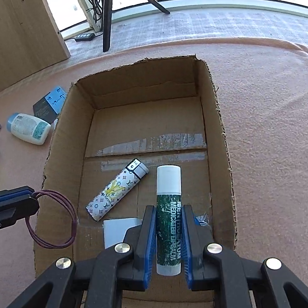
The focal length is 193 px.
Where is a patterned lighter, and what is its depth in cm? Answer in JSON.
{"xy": [117, 192], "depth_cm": 19.7}
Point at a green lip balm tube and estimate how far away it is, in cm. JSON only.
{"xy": [168, 194], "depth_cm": 11.6}
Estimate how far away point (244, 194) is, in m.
0.19
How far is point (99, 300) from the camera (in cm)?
4.9
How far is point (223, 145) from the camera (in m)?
0.15
